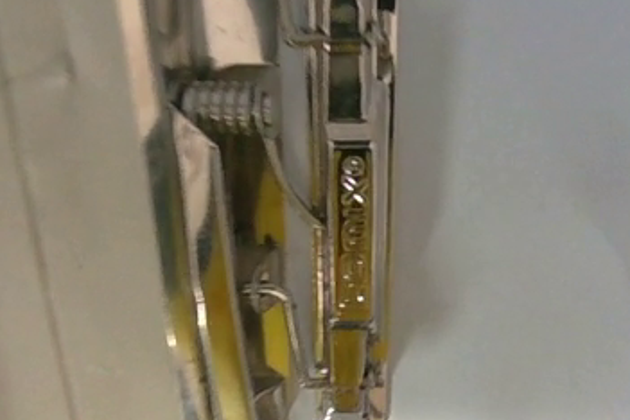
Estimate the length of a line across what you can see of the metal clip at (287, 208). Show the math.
Real size ~ 3.2 cm
Opposite edges: (155, 210), (388, 207)
Size in pixels = sqrt((388 - 155)**2 + (210 - 207)**2) = 233 px
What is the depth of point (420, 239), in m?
0.102
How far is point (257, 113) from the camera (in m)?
0.086
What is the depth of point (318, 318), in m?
0.106
